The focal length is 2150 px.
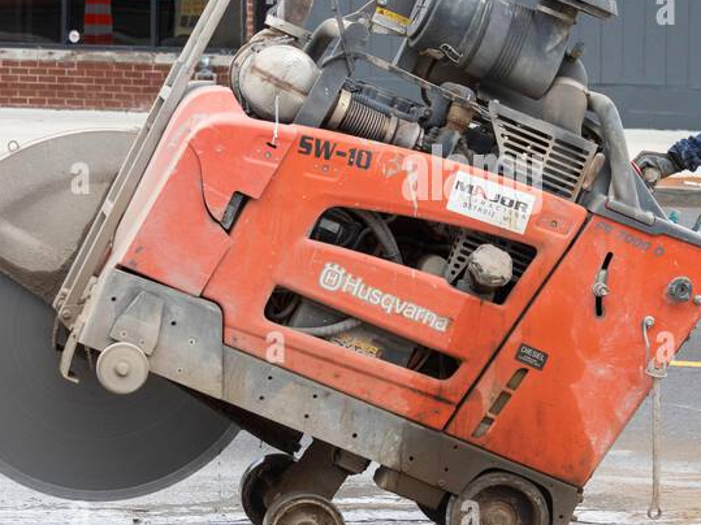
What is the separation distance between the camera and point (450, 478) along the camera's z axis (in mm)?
6071

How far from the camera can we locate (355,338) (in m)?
5.98

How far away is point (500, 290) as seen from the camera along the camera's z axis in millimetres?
5968

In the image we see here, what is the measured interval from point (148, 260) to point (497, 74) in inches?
42.8

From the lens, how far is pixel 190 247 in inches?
231

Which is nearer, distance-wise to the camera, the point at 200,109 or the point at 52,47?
the point at 200,109

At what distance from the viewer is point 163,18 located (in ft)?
75.3

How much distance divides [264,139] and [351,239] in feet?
1.32

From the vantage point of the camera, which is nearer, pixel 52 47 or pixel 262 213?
pixel 262 213

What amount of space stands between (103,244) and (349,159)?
73cm

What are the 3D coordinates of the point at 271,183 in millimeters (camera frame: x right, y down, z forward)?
(-215, -214, 5852)

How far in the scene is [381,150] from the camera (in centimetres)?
586

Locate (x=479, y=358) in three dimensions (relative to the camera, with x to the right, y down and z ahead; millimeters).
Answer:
(357, 265, 5949)

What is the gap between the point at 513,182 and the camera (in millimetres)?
5861

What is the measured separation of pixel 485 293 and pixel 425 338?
8.2 inches

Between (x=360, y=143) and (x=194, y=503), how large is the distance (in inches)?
70.4

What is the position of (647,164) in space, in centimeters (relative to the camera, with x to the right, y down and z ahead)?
(86, -28, 618)

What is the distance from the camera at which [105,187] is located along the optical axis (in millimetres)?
6263

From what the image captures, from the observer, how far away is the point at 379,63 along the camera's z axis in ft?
19.7

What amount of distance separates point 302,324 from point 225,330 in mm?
225

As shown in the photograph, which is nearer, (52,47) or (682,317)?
(682,317)
